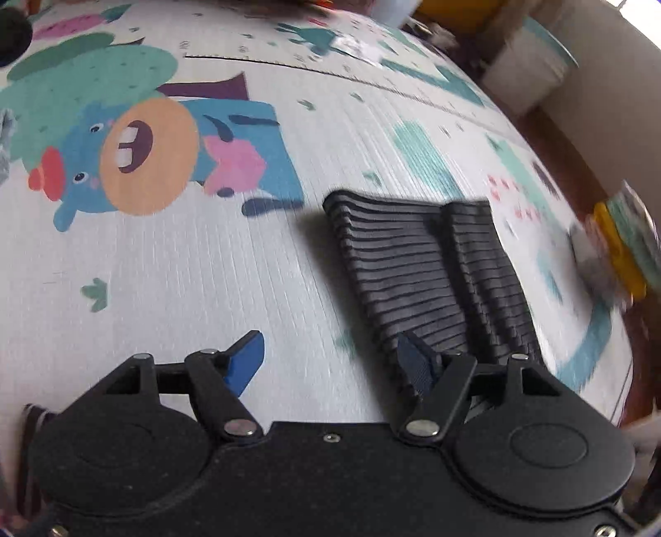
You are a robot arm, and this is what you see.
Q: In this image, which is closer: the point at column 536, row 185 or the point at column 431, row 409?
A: The point at column 431, row 409 sits closer.
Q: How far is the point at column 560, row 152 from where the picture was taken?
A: It's 118.9 cm away.
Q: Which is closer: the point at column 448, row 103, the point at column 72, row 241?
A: That would be the point at column 72, row 241.
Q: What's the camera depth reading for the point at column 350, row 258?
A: 26.3 cm, roughly.
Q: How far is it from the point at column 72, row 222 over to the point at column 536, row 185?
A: My estimate is 88.5 cm.
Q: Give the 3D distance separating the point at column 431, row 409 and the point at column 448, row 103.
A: Roughly 76.2 cm in a straight line.
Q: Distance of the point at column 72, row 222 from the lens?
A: It's roughly 18.8 cm from the lens.
